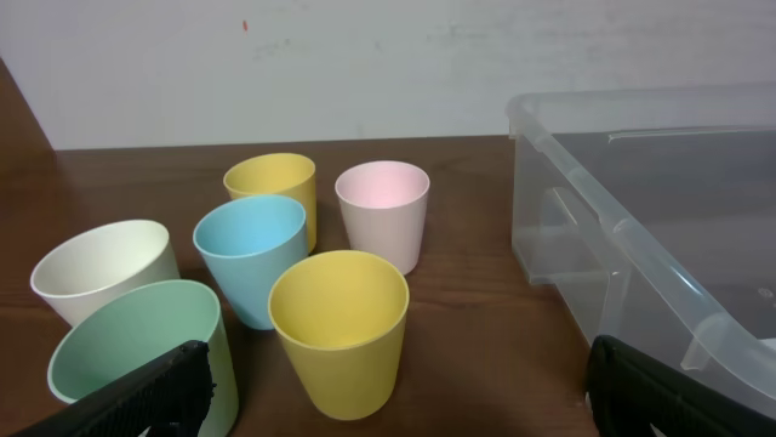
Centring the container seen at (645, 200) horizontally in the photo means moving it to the left.
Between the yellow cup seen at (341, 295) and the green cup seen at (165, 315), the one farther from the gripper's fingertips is the green cup.
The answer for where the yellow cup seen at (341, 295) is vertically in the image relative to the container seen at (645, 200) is down.
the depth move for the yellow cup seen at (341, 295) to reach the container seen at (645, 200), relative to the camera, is farther
